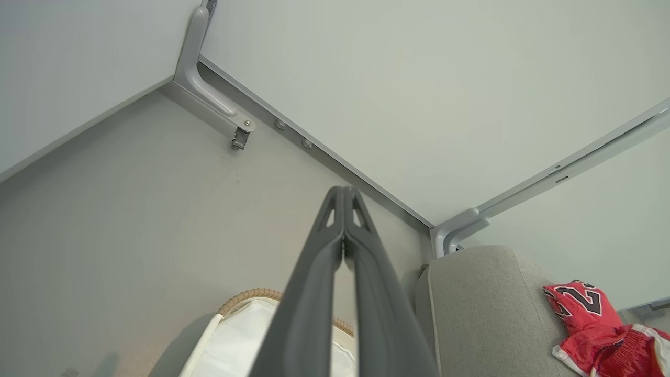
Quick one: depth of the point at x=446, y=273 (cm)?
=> 65 cm
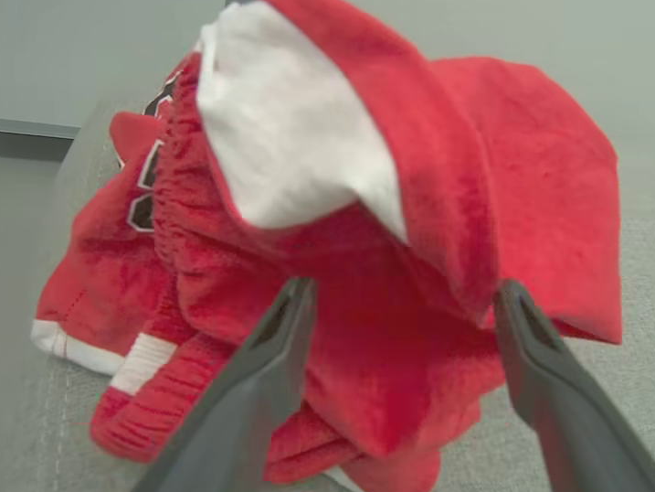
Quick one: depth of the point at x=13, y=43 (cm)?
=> 56 cm
